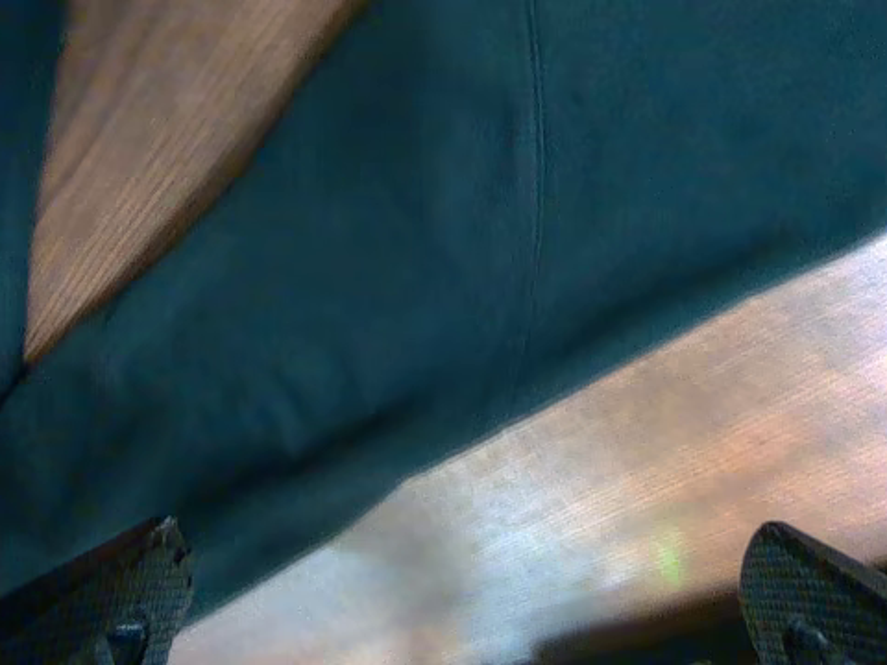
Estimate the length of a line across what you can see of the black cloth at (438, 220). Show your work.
Actual span ≈ 14.2 cm
Edges: (339, 43), (542, 406)
Apparent span = sqrt((542 - 339)^2 + (406 - 43)^2) = 416 px
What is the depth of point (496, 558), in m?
0.29
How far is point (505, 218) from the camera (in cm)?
19.1
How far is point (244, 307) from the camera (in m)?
0.24
